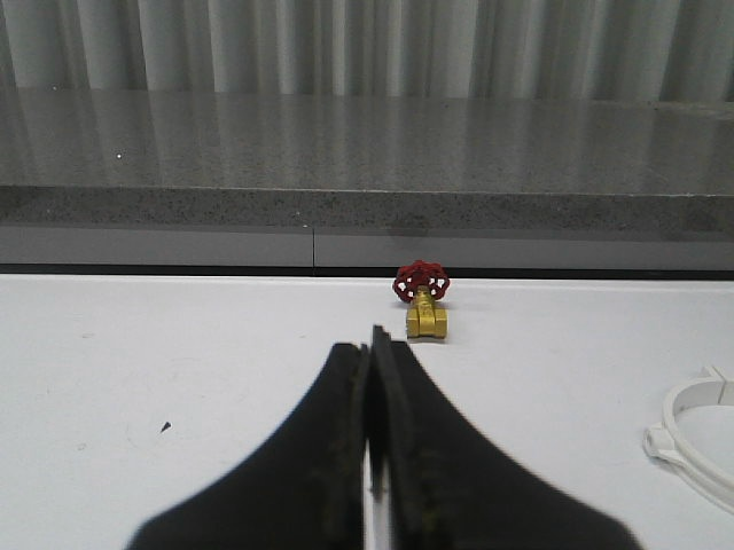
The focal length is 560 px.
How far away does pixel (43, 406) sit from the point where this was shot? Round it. Roughly 0.40 m from the viewpoint.
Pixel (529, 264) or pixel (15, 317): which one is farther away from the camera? The more distant is pixel (529, 264).
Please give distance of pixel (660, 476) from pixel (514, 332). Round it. ~0.17 m
